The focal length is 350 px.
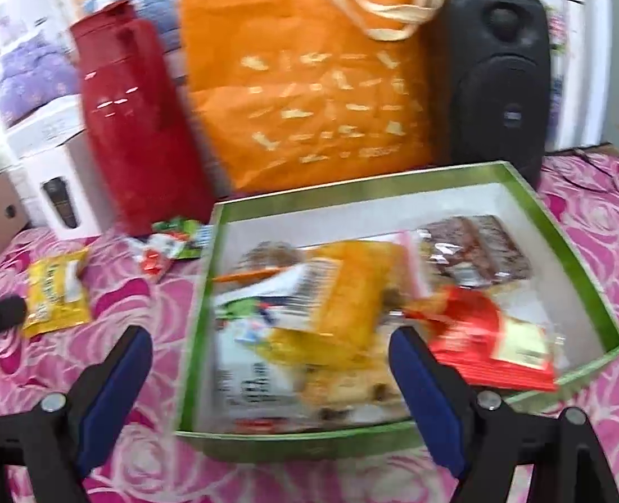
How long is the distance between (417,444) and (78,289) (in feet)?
1.168

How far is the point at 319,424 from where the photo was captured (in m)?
0.163

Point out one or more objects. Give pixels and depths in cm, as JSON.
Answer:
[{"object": "red packet", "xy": [492, 341], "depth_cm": 14.9}]

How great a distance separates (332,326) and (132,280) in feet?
0.877

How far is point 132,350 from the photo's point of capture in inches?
3.62

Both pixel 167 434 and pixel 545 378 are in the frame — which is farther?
pixel 167 434

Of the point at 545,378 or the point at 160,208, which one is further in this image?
the point at 160,208

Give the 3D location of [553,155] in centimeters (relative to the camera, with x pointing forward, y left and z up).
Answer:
(42.3, -38.4, 14.1)

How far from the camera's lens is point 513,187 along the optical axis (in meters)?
0.276

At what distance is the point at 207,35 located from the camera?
27.0cm

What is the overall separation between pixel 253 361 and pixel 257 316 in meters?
0.029

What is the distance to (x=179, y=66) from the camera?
0.369 meters

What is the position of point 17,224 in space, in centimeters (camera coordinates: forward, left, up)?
(48.9, 55.8, 4.7)

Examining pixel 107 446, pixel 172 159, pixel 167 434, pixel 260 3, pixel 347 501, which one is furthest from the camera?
pixel 172 159

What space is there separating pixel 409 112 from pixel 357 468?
36.7cm

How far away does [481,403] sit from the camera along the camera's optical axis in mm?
74

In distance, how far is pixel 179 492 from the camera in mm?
178

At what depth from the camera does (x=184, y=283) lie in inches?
13.00
